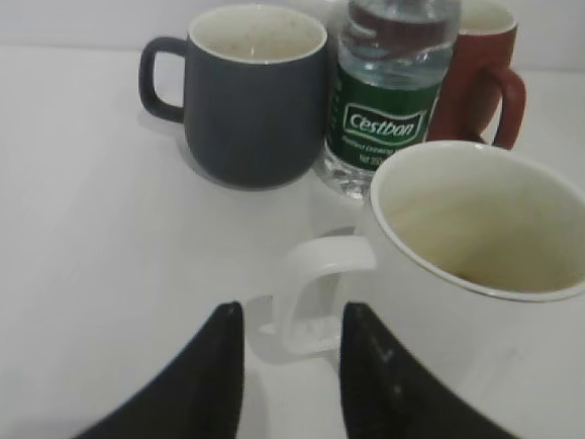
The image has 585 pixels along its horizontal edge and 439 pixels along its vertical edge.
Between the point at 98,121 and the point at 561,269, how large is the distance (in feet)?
0.979

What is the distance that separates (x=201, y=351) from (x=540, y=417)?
177 millimetres

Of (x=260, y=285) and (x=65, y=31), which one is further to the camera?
(x=65, y=31)

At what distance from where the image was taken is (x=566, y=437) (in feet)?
0.674

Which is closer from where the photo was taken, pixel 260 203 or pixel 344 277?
pixel 344 277

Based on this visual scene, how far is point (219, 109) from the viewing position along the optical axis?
268mm

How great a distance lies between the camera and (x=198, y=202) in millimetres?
293

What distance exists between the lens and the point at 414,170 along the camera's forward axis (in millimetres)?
201

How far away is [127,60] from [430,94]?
0.273m

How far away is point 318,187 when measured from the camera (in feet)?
1.023

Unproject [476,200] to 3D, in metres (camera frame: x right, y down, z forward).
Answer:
(0.076, -0.008, 0.207)

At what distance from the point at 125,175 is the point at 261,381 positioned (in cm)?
16.2

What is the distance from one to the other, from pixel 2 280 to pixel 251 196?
0.137 m

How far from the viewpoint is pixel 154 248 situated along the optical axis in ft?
0.867

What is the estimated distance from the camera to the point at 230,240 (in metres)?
0.273

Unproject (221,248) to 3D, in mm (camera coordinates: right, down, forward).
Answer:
(-38, 16, 268)

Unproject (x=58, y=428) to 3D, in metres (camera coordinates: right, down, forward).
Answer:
(-0.090, 0.080, 0.193)

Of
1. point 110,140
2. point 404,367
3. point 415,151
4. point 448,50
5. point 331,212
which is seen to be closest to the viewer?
point 404,367

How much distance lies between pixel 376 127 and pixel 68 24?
306 millimetres

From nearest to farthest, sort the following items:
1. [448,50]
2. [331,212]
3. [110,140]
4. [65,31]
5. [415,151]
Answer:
[415,151] < [448,50] < [331,212] < [110,140] < [65,31]

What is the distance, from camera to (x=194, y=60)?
0.263 metres

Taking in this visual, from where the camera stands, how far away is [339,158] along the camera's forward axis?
293 mm

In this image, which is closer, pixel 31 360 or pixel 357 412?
pixel 357 412
